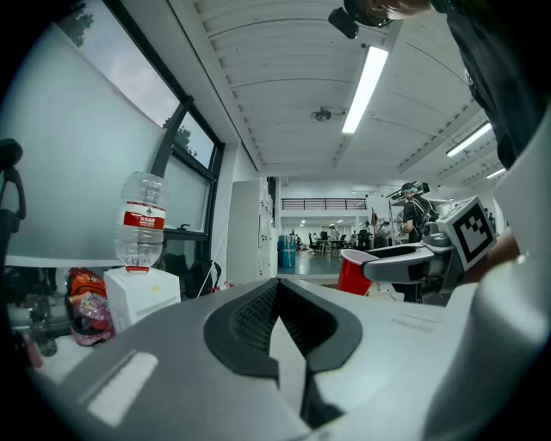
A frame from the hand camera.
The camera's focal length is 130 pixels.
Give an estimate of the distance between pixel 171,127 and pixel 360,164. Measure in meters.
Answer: Best guess: 3.557 m.
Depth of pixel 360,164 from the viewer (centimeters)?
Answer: About 271.4 cm from the camera.
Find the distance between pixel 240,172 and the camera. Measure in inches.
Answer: Its depth is about 77.2 in.
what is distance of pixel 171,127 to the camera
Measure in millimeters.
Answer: Around 858 mm.
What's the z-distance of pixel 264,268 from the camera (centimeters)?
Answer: Looks like 175.4 cm.
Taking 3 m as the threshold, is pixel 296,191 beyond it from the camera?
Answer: yes
